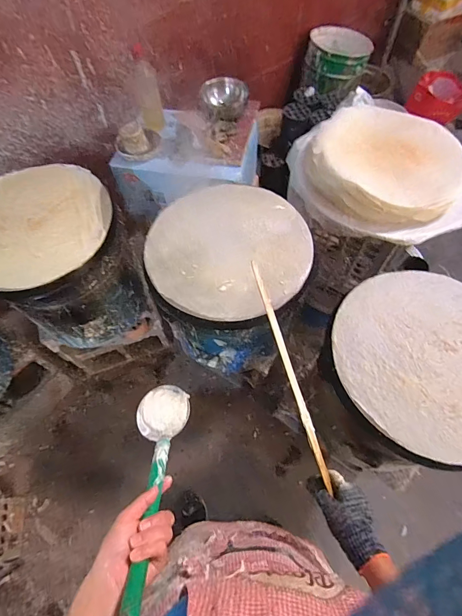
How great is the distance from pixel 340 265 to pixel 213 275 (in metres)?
0.502

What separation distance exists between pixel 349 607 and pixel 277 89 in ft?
6.790

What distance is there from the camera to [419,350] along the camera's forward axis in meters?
0.685

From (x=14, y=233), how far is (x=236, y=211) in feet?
1.775

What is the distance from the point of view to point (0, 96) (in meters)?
1.077

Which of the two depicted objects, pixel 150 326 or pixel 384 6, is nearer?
pixel 150 326

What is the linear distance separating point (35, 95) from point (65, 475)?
1.402 metres

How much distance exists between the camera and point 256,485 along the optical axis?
1361 mm

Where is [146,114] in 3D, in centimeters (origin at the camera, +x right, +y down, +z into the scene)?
(-26.7, -61.0, 107.7)

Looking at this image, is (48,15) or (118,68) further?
(118,68)

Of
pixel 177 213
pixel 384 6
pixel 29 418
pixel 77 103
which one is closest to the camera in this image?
pixel 177 213

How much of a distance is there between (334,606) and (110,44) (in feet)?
5.099

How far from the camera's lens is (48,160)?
1298 millimetres

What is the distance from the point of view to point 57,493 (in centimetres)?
136.2

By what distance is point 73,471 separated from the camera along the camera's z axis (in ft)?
4.657

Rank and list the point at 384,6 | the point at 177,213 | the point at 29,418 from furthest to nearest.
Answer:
1. the point at 384,6
2. the point at 29,418
3. the point at 177,213

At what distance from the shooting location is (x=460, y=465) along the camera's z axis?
0.592 meters

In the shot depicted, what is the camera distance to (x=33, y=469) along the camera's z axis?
141.0 cm

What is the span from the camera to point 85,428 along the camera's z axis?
1480 millimetres

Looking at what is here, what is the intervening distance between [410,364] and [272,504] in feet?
3.034

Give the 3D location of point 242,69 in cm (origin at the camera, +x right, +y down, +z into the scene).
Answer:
(5.3, -113.8, 162.3)

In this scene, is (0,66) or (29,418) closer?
(0,66)

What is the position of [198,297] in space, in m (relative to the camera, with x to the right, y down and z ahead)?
(-0.070, -0.024, 0.747)
